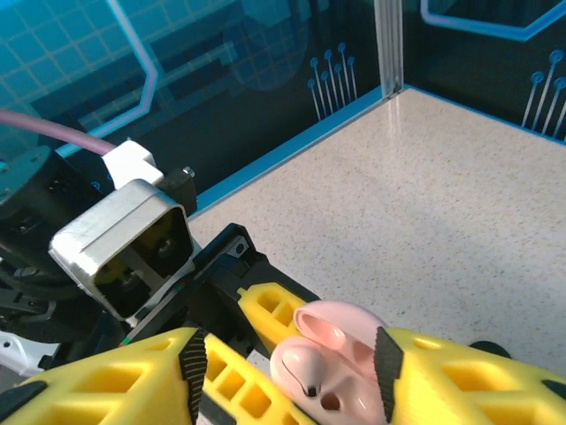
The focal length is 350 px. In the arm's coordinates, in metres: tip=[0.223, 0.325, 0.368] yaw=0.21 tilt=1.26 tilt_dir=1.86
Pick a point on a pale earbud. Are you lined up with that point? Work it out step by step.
Pale earbud: at (303, 362)
Going straight down, the gripper lands at: (320, 398)
Gap right in the picture ≈ -0.005 m
Gap up in the picture ≈ 0.011 m
Picture right, in the arm's axes = (cos(yaw), sin(yaw)) = (cos(0.21), sin(0.21)) = (0.978, 0.208)
Picture up, in the arm's axes = (-sin(yaw), cos(yaw)) = (-0.208, 0.978)
Move = gap right · picture right + gap up · picture up = -0.005 · (0.978, 0.208) + 0.011 · (-0.208, 0.978) = (-0.007, 0.010) m
Goal = tip + move = (0.223, 0.325) + (-0.007, 0.010) = (0.216, 0.335) m
Distance to move = √((-0.007)² + 0.010²) = 0.012 m
Lined up (within 0.02 m)? 0.012 < 0.02, so yes
